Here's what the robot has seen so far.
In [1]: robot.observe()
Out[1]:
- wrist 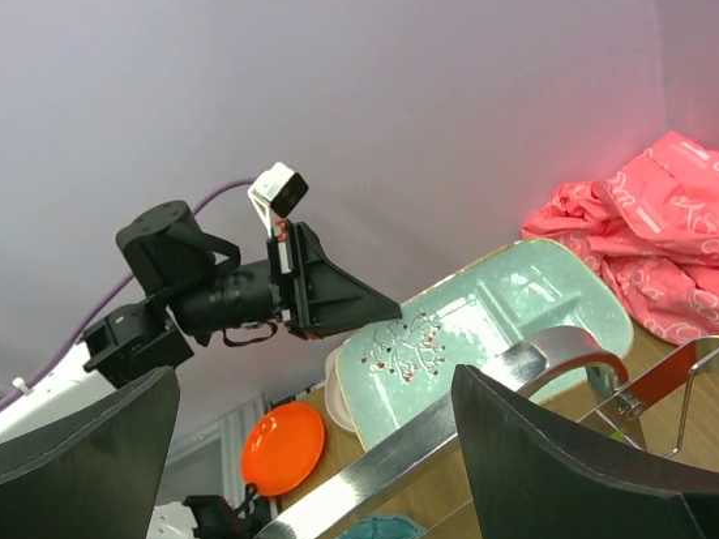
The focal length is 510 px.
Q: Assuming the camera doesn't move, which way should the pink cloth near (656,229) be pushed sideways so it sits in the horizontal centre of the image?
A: left
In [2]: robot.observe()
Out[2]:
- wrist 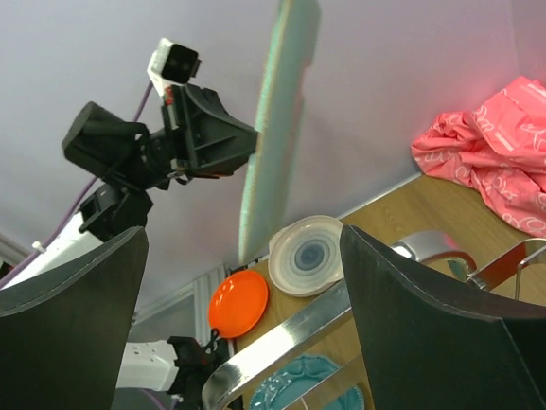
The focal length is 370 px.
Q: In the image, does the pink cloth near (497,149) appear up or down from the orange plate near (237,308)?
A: up
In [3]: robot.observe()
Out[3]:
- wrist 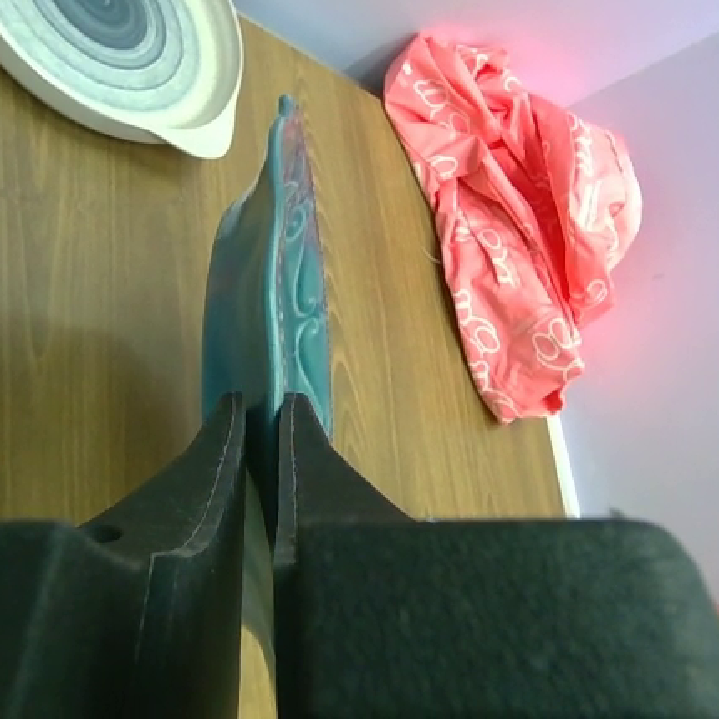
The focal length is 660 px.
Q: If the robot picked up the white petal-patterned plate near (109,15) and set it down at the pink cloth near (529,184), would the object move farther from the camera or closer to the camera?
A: farther
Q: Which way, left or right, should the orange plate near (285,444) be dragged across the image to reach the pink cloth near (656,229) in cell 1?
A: right
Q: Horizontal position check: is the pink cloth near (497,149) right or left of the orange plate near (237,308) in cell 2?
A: right
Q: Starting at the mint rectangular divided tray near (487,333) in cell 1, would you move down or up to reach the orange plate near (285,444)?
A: down
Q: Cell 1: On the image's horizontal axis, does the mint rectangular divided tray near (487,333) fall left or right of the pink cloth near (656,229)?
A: left
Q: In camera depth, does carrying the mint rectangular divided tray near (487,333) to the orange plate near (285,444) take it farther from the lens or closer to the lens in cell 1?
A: farther
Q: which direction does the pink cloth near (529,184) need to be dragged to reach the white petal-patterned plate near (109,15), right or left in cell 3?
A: left
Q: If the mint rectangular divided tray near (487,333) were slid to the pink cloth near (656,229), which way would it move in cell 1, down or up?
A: up
